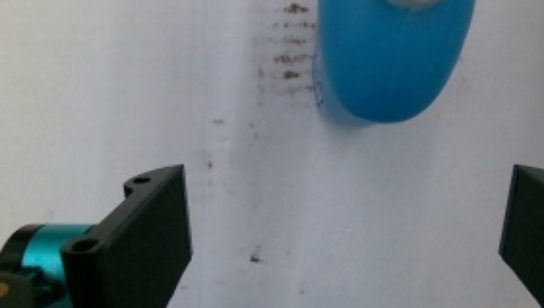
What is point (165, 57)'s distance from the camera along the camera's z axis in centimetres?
30.8

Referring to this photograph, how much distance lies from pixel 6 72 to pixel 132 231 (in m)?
0.30

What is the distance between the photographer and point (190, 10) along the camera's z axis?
30.5cm

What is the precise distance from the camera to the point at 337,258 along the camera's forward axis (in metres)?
0.30

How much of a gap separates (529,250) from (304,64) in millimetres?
229

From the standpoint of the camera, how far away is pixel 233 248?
310 millimetres

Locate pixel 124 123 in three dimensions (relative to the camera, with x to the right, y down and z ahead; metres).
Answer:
(-0.104, -0.022, 0.313)

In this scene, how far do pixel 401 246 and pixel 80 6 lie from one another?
0.28 m

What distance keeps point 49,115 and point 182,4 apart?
12.4 cm

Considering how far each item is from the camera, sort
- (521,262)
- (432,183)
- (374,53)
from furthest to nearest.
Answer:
(432,183), (374,53), (521,262)

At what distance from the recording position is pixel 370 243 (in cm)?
30.1

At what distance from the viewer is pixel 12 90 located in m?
0.32

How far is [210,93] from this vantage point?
306mm

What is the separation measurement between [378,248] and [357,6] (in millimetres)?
214

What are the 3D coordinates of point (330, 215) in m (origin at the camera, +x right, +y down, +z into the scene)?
(0.043, 0.045, 0.303)

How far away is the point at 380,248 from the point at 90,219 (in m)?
0.21

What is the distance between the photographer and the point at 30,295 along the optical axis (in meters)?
0.07

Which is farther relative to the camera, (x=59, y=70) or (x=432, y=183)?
(x=59, y=70)

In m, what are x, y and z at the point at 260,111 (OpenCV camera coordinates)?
(-0.007, -0.030, 0.304)

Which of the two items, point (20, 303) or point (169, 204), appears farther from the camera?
point (169, 204)

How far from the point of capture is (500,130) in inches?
11.39

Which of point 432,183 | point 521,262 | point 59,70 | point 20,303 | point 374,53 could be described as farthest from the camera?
point 59,70

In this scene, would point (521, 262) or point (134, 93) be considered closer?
point (521, 262)
